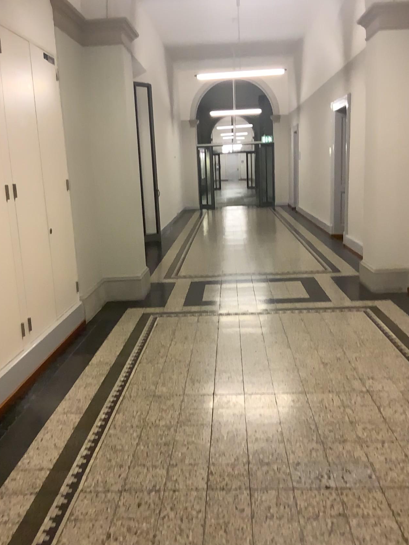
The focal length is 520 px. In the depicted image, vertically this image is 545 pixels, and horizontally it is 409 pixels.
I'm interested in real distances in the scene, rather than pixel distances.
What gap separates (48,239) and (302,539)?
3.11 m

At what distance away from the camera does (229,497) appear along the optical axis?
242 centimetres

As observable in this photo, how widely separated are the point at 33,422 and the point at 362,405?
2.04 metres

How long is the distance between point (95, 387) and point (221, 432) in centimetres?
110

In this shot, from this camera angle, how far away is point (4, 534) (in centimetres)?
224

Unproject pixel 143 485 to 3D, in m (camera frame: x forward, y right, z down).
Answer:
(2.54, -0.29, 1.03)

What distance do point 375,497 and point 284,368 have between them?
1552 millimetres

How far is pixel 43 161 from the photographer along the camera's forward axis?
4.23 meters

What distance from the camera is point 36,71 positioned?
4.07 m

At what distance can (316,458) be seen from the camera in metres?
2.71

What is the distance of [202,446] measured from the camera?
9.40ft

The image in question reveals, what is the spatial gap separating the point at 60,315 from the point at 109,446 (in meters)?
1.98

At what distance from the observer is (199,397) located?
347cm

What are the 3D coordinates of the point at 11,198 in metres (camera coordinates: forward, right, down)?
(3.58, -1.33, -0.52)

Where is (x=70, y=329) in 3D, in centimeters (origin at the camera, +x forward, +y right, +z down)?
(489, -126, 53)

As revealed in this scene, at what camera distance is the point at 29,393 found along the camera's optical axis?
3.64m

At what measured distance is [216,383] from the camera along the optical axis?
3.68 metres
